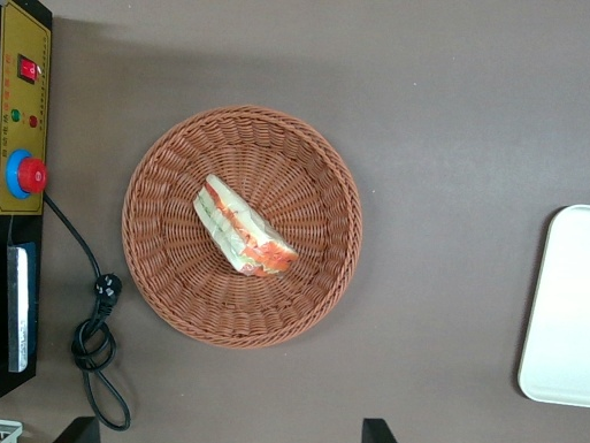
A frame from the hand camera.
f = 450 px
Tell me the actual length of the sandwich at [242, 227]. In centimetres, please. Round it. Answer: 14 centimetres
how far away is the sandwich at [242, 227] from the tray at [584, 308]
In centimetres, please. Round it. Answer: 47 centimetres
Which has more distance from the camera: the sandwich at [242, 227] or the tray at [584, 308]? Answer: the tray
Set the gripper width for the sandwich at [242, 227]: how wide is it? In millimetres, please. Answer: 56 millimetres
